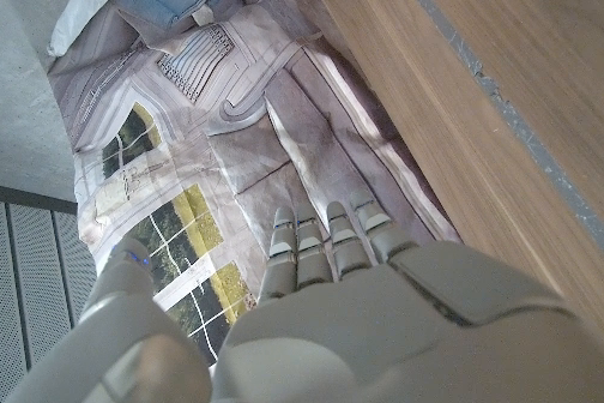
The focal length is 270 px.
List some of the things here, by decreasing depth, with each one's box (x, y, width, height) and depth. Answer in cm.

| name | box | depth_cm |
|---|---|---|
| white cloth | [48, 0, 60, 58] | 82.0 |
| printed fabric sheet | [50, 5, 409, 360] | 68.8 |

